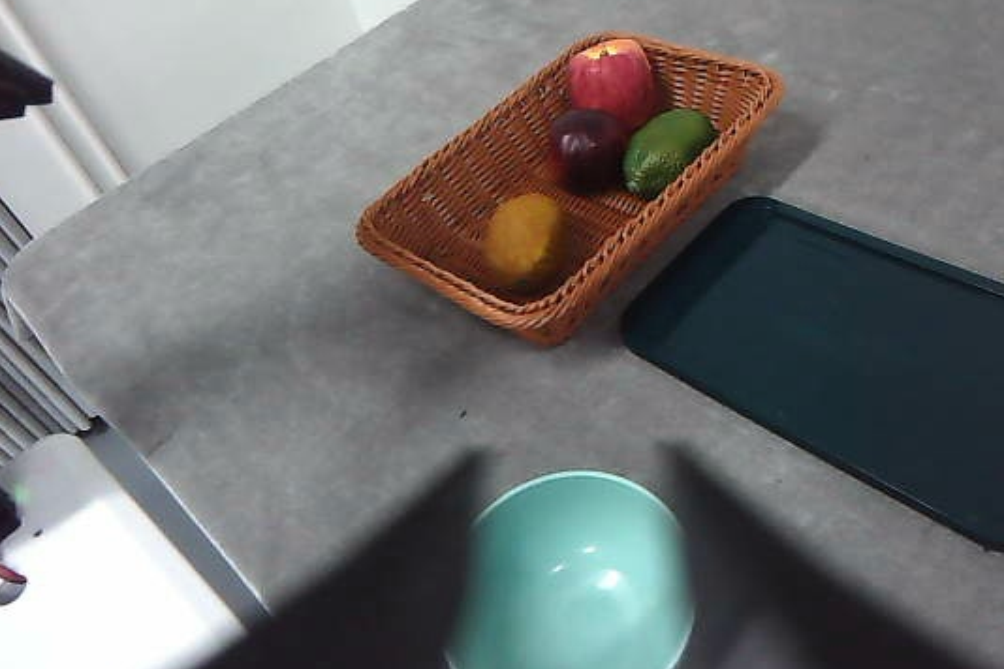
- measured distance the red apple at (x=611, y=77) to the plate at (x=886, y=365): 29.2 centimeters
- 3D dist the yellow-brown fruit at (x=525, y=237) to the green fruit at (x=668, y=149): 12.3 centimeters
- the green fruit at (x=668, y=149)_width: 4.3 centimeters
